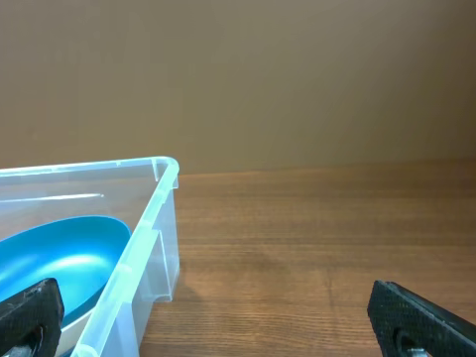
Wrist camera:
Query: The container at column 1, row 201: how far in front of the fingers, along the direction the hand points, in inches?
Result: ~10.8 in
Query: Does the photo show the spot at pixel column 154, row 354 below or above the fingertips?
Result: below
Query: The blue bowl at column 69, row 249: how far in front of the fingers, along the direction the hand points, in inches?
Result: ~9.2 in
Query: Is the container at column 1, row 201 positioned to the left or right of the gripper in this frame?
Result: left
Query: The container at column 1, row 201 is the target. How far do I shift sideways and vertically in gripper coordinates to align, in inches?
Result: left by 11.0 in / down by 4.8 in
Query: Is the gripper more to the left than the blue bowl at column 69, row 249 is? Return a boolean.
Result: false
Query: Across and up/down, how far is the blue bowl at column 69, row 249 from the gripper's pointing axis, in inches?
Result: left by 7.2 in / down by 6.3 in
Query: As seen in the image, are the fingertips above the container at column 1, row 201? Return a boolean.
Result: false
